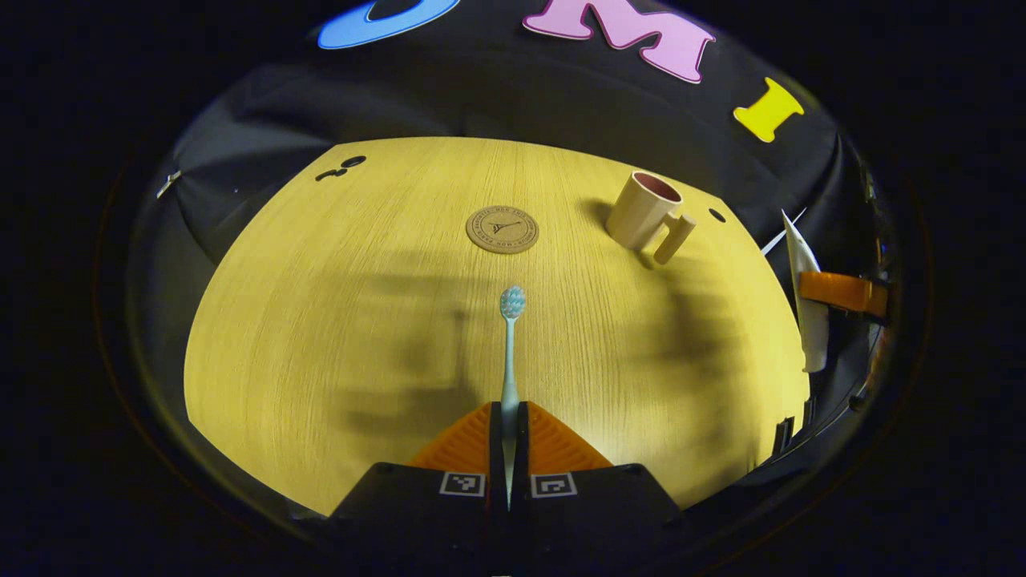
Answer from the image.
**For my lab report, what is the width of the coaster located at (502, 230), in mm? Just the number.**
88

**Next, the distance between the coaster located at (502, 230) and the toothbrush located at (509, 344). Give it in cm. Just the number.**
19.4

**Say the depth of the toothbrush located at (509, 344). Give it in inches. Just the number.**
5.9

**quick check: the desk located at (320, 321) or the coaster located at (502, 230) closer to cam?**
desk

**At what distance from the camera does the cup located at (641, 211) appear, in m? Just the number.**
0.277

